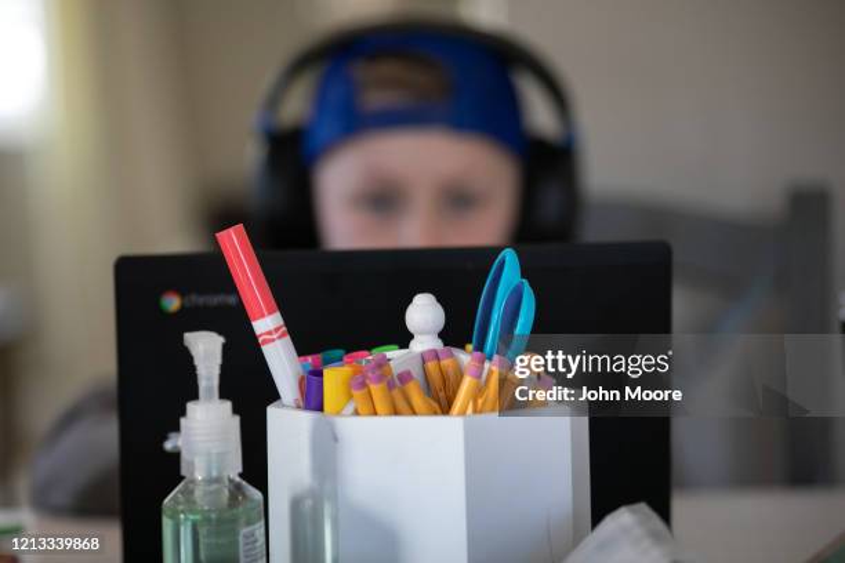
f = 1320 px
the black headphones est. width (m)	0.162
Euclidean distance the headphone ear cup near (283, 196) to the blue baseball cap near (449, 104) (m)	0.127
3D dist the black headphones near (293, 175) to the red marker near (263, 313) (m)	0.401
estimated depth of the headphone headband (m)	0.840
